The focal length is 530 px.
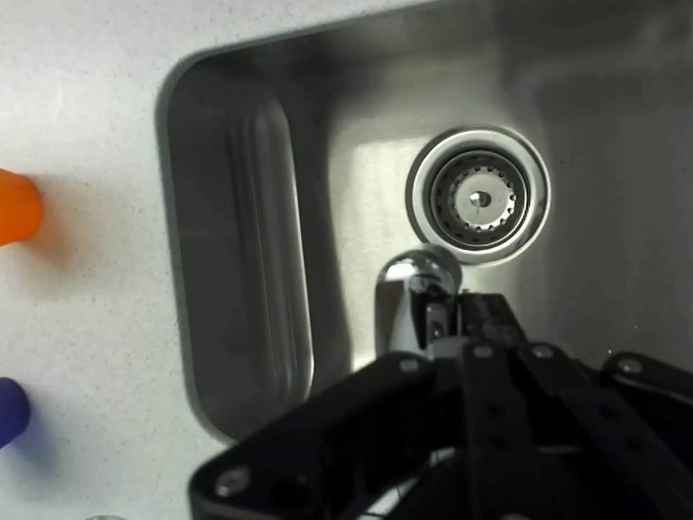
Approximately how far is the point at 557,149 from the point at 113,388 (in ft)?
1.271

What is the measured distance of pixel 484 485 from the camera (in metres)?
0.076

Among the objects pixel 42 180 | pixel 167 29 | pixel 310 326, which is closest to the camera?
pixel 167 29

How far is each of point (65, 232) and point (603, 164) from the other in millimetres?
411

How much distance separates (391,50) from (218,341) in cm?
26.2

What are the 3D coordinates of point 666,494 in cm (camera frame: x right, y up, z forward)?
(4.5, -3.3, 7.2)

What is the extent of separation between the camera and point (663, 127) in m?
0.375

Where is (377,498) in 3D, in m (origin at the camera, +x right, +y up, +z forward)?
(0.007, -0.051, 0.113)

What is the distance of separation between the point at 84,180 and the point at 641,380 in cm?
38.9

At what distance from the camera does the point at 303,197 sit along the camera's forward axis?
19.08 inches

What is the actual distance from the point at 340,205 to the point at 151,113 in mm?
177

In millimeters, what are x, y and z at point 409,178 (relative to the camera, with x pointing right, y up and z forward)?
(56, 71, 463)

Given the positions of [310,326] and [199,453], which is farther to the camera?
[310,326]

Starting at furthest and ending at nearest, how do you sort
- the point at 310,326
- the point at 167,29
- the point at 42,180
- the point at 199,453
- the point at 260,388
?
1. the point at 310,326
2. the point at 260,388
3. the point at 42,180
4. the point at 199,453
5. the point at 167,29

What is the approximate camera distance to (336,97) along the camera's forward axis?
0.466 meters

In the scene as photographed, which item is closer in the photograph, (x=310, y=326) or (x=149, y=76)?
(x=149, y=76)

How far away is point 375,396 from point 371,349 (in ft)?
1.238

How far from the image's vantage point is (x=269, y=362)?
1.573ft

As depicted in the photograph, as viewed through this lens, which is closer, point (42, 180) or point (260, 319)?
point (42, 180)

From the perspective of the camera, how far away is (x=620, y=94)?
15.18 inches

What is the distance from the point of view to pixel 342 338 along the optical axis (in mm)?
491

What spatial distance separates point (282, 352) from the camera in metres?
0.485

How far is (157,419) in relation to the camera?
0.393m
